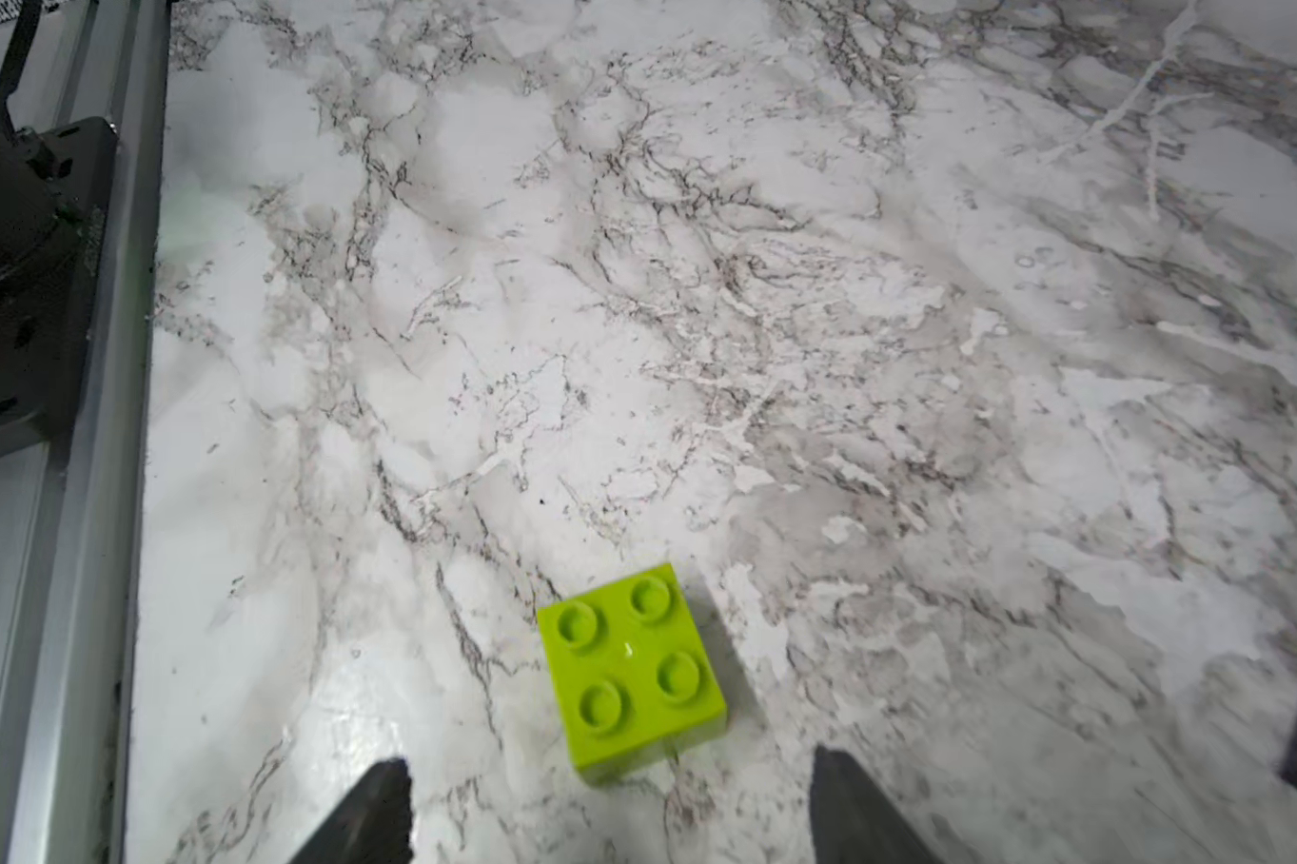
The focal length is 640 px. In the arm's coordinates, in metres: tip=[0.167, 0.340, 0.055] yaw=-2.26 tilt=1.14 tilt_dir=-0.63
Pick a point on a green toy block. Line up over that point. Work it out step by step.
Green toy block: pixel (637, 686)
Where the gripper would land: (635, 850)
Offset right in the picture ≈ 0.002 m
Offset up in the picture ≈ 0.025 m
Picture right, in the arm's axes = (cos(yaw), sin(yaw)) = (cos(-2.26), sin(-2.26)) = (-0.636, -0.772)
Picture up, in the arm's axes = (-sin(yaw), cos(yaw)) = (0.772, -0.636)
Move = offset right × picture right + offset up × picture up = 0.002 × (-0.636, -0.772) + 0.025 × (0.772, -0.636) = (0.018, -0.017) m
New position = tip + move = (0.167, 0.340) + (0.018, -0.017) = (0.185, 0.323) m
Distance to move = √(0.018² + (-0.017)²) = 0.025 m
Lined up to begin with (within 0.02 m)? 0.025 ≥ 0.02, so no
